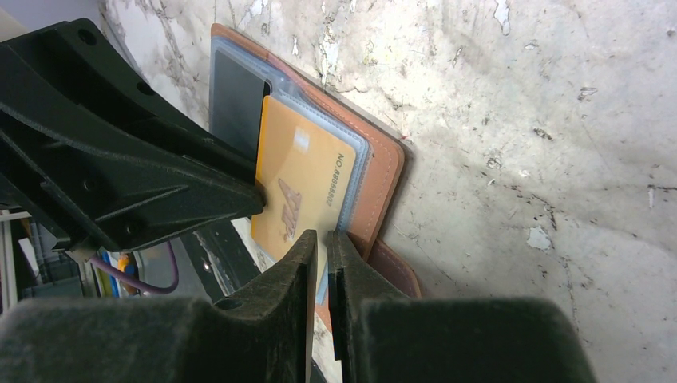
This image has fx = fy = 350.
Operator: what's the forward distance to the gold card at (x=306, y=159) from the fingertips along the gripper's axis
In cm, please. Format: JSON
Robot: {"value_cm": 2.6}
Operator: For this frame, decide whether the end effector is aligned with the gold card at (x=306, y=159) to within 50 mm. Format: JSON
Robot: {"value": true}
